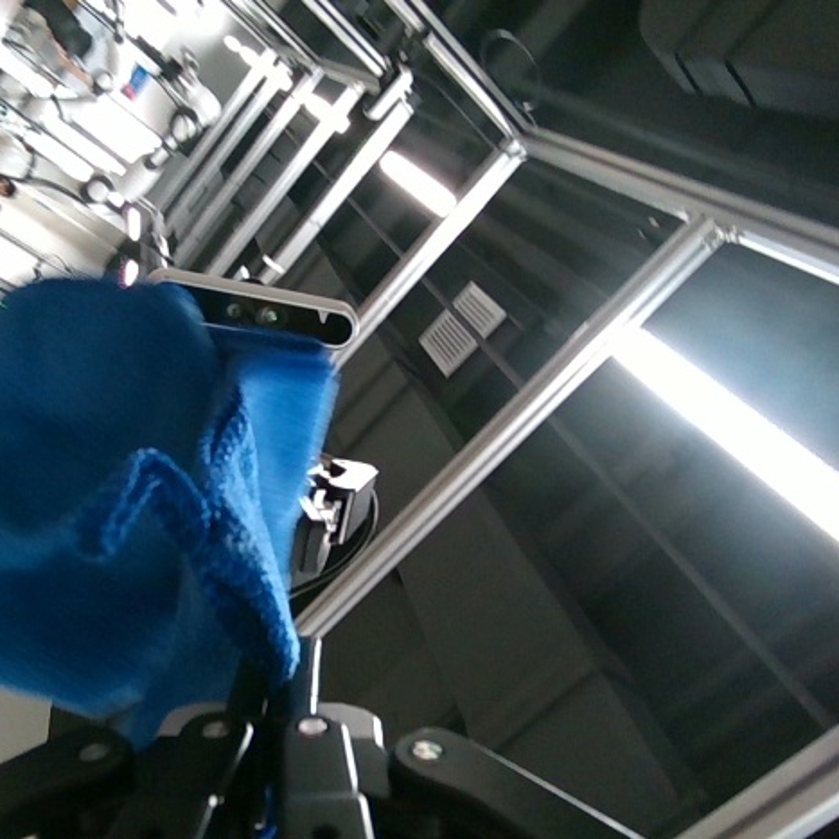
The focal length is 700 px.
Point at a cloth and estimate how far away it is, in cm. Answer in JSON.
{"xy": [105, 570], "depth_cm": 15.9}
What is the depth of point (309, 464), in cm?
18.5
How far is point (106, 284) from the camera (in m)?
0.166
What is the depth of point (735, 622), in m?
2.126
